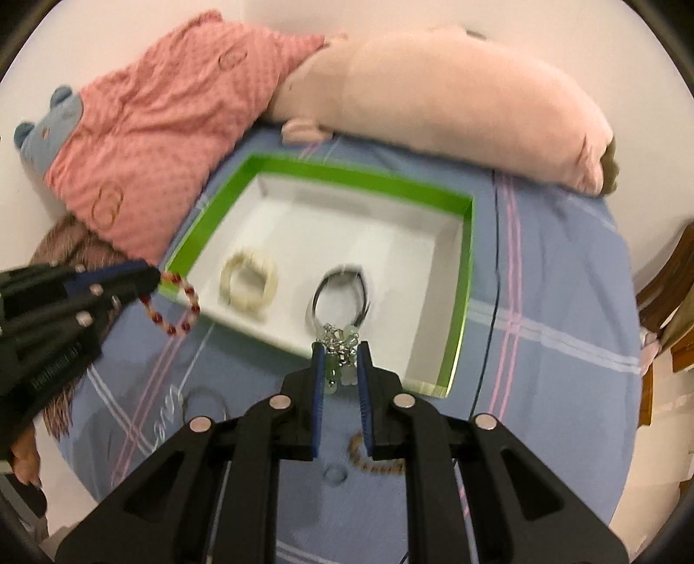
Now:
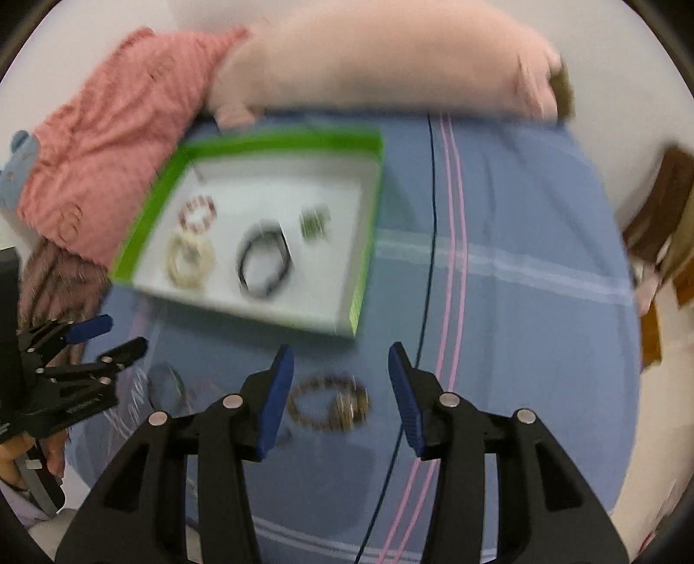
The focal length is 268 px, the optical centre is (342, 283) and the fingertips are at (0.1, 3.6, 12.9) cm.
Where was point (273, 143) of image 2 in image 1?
[352, 175]
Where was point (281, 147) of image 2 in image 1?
[359, 181]
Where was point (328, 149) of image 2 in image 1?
[411, 197]
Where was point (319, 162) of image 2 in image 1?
[397, 207]
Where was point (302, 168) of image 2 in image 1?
[378, 209]
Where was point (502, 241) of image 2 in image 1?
[549, 310]
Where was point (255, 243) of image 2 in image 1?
[330, 280]
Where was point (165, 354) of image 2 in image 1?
[207, 376]
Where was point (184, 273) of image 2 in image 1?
[240, 295]
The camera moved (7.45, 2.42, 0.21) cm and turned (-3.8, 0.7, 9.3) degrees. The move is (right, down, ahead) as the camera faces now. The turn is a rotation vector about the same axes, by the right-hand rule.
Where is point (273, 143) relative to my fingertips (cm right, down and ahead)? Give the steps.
Same point in image 1: (352, 175)
Lens distortion: too large to triangulate
Estimated depth ≈ 27.2 cm
Right of the camera ≈ -8.0 cm
Down from the camera ≈ -16.2 cm
Offset = (right, down, depth) − fingertips = (-8.0, -16.2, 27.2) − (0.1, 3.6, 12.9) = (-8.1, -19.8, 14.3) cm
Between the fingers? no
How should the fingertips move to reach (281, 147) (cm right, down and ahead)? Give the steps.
Same point in image 1: (359, 181)
Lens distortion: too large to triangulate
Estimated depth ≈ 27.6 cm
Right of the camera ≈ -7.1 cm
Down from the camera ≈ -15.8 cm
Offset = (right, down, depth) − fingertips = (-7.1, -15.8, 27.6) − (0.1, 3.6, 12.9) = (-7.2, -19.4, 14.7) cm
Between the fingers? no
